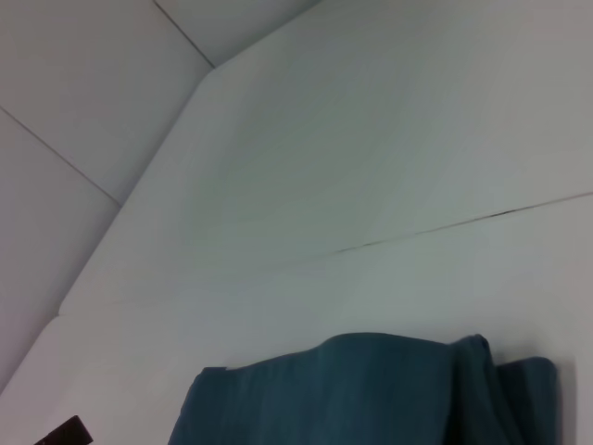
Q1. quick check: the spot at [15, 215] or the white table seen at [371, 185] closer to cam?
Options: the spot at [15, 215] | the white table seen at [371, 185]
A1. the white table seen at [371, 185]

Q2. Which sits in front relative to the camera, the spot at [313, 367] or the spot at [515, 72]?
Options: the spot at [313, 367] | the spot at [515, 72]
A2. the spot at [313, 367]

Q3. What distance is the spot at [93, 175] from the camera at?
Options: 37.7 inches | 26.5 inches | 76.1 inches | 53.5 inches
A3. 37.7 inches

Q4. Estimate the real-world distance between the white table seen at [371, 185] and the spot at [194, 422].
Options: 9.9 inches | 18.6 inches
A4. 9.9 inches

Q5. Please tell me the depth of the spot at [480, 142] as seen from the camera.
Options: 140.8 inches | 35.4 inches | 70.6 inches | 17.8 inches
A5. 17.8 inches

Q6. If I'm looking through this camera, how far away is the spot at [253, 194]?
Options: 53.0 inches | 26.1 inches
A6. 26.1 inches

Q7. If I'm looking through this camera, how far away is the spot at [194, 422]?
Options: 17.9 inches | 12.2 inches
A7. 17.9 inches

